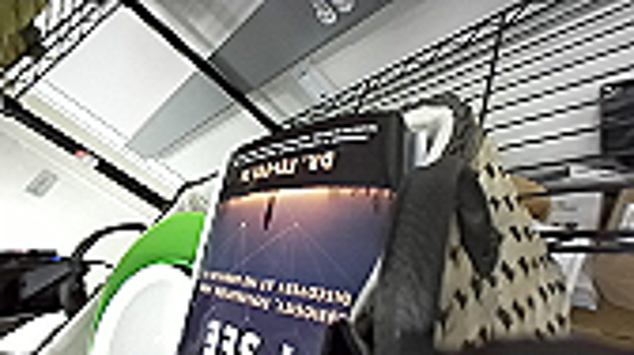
[request] For this image, is the spot at 322,28 less than 800 millimeters away from the camera?
[reply] yes
[request] Please tell me the depth of the spot at 262,77 as seen from the camera. (in mm) Tell me briefly.
[reply] The camera is 751 millimeters from the spot at 262,77.
[request] Camera distance of the spot at 594,88? (in mm) Tell me briefly.
[reply] About 525 millimeters.
[request] farther from camera: the spot at 541,24 or the spot at 281,66? Tell me briefly.
[reply] Probably the spot at 281,66.
